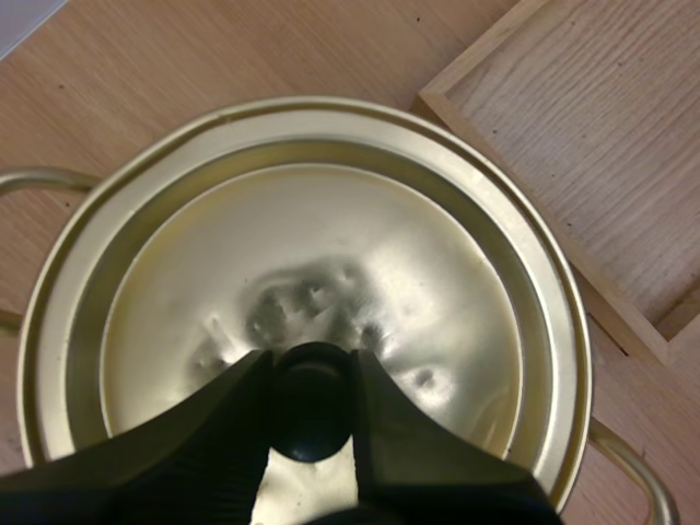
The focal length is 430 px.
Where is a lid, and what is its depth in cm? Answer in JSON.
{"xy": [286, 223], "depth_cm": 13.9}
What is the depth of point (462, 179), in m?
0.13
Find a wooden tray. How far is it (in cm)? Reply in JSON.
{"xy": [576, 92], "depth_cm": 19.8}
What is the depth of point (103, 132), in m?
0.20
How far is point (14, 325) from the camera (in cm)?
12.9
